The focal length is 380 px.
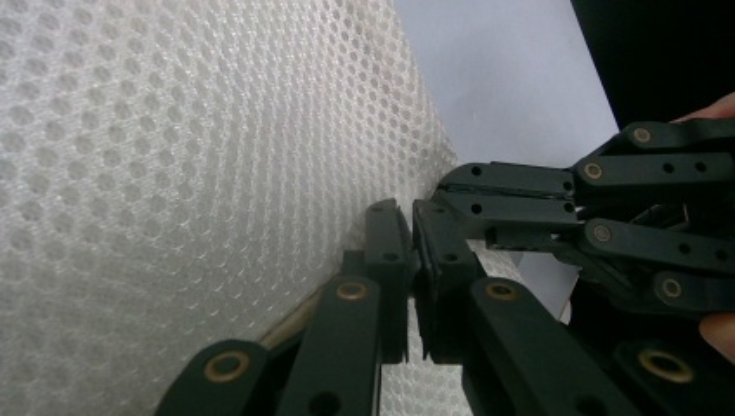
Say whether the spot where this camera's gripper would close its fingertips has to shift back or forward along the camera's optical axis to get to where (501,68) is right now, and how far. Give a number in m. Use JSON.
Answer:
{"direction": "forward", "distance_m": 0.083}

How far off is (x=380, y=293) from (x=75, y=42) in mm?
79

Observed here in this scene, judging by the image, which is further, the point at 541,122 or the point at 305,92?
the point at 541,122

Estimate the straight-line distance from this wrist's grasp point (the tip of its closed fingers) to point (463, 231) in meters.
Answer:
0.022

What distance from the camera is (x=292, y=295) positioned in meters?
0.086

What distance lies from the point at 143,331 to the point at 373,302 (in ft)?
0.157

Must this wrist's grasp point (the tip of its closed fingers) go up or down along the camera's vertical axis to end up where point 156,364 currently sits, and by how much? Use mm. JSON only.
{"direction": "down", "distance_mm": 25}

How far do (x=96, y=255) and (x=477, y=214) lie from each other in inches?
3.75

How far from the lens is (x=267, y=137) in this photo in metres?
0.101

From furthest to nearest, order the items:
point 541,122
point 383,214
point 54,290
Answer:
point 541,122
point 383,214
point 54,290

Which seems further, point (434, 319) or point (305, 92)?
point (305, 92)

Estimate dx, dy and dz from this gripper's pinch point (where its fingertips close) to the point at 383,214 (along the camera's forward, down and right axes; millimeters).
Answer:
(-17, -6, -5)

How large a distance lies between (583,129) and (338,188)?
0.221 metres

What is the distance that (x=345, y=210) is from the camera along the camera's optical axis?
0.101 meters

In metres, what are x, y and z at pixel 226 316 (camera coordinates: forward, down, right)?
(0.077, 0.022, -0.029)

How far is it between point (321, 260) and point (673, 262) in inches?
3.73

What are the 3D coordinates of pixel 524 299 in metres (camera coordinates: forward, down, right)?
(0.067, 0.016, 0.028)

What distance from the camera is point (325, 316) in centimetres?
6.4

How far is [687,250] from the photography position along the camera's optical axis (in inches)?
4.07

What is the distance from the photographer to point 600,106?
0.936ft

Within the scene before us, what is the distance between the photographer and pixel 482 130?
0.175 metres

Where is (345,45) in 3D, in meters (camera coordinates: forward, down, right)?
(0.117, -0.051, -0.007)

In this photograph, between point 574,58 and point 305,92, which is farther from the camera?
point 574,58

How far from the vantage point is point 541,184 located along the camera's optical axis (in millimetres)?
115

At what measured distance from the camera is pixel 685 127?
0.367 feet

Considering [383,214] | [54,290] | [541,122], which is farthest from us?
[541,122]

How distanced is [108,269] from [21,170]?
0.022 m
